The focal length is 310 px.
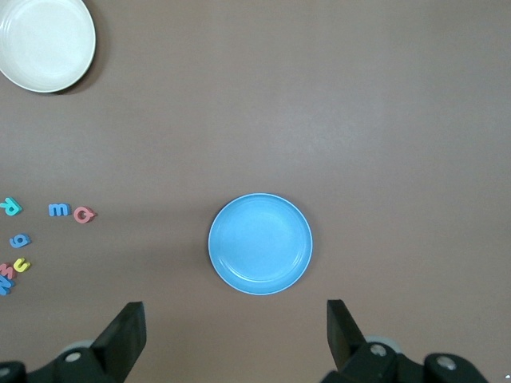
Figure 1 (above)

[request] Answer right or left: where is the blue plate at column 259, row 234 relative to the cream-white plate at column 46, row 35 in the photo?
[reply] right
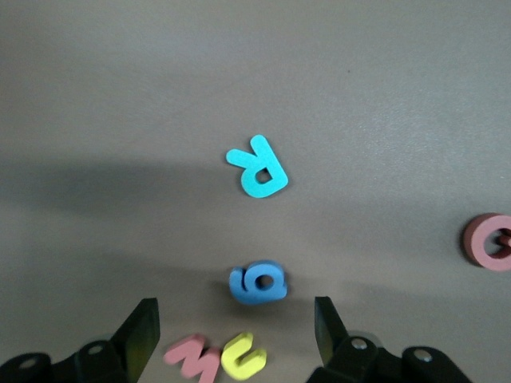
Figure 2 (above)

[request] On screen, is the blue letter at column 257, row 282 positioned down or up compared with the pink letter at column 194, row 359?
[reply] up
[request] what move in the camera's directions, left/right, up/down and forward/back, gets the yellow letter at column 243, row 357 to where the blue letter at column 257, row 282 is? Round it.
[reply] 1 centimeter to the right; 5 centimeters up; 0 centimeters back
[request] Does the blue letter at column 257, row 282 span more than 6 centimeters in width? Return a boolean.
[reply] false
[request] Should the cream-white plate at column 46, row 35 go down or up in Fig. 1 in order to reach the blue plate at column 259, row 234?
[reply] down
